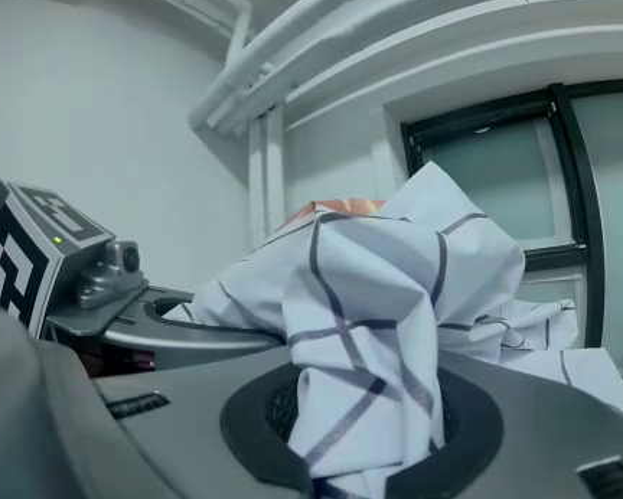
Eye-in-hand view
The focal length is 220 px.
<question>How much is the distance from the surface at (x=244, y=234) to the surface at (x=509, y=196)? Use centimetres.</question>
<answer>165 centimetres</answer>
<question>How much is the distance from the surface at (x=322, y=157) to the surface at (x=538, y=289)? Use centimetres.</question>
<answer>138 centimetres</answer>
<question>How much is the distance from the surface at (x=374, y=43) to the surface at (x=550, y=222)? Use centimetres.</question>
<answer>123 centimetres</answer>
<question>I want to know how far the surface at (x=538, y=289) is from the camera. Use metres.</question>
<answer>0.72 metres</answer>
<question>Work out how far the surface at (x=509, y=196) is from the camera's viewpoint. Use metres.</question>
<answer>0.78 metres</answer>
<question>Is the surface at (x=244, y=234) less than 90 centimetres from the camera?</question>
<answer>No</answer>
